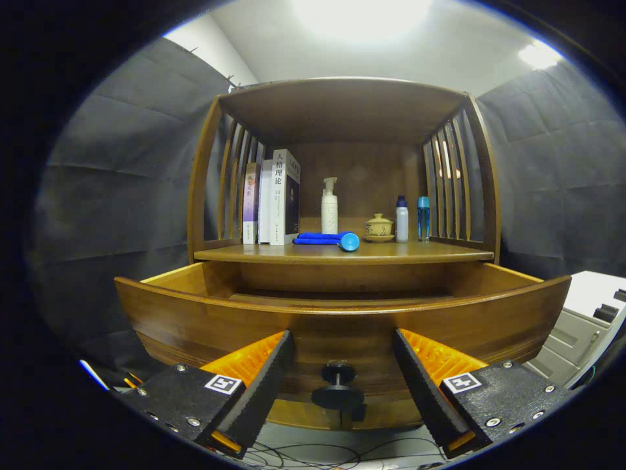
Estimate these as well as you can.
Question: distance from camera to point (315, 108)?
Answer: ~0.443 m.

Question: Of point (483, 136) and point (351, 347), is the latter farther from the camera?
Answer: No.

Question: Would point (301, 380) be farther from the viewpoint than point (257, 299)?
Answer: No.

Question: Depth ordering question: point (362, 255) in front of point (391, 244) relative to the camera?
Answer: Yes.

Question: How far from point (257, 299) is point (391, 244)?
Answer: ~0.335 m.

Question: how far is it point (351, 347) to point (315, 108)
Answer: ~0.551 m.

